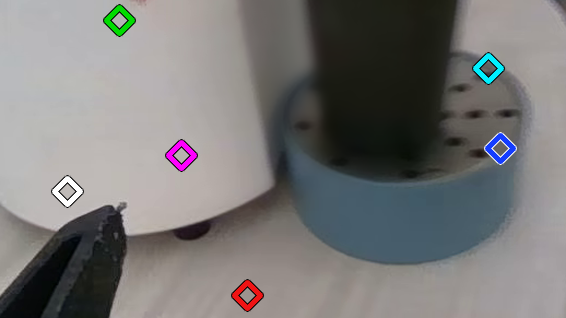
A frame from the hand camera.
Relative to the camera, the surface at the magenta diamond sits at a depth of thirty-seven centimetres.
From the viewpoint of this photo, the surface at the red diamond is thirty-seven centimetres away.
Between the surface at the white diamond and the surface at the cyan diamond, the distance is twenty-five centimetres.
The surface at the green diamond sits thirty-three centimetres from the camera.
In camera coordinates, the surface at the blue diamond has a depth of thirty-seven centimetres.
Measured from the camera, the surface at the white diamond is thirty-eight centimetres away.
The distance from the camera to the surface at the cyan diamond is forty-two centimetres.
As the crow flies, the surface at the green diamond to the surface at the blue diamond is twenty centimetres.
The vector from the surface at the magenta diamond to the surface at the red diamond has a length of eight centimetres.
